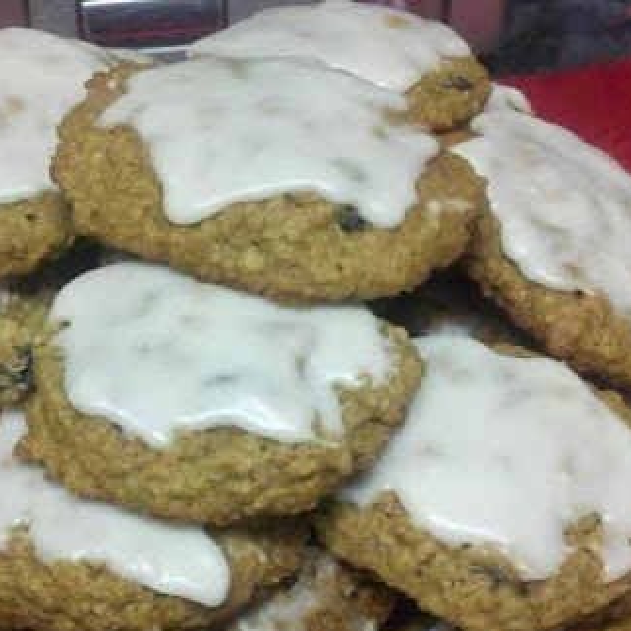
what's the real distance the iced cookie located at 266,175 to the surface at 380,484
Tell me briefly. The distance of the iced cookie located at 266,175 from the surface at 380,484 is about 60mm.
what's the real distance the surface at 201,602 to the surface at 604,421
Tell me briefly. The distance of the surface at 201,602 from the surface at 604,421 is about 86mm.
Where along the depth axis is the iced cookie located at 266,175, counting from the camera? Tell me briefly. The range from the camera to the iced cookie located at 266,175 is 418mm.
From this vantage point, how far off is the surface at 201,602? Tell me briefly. In this image, the depth of the surface at 201,602 is roughly 414mm.
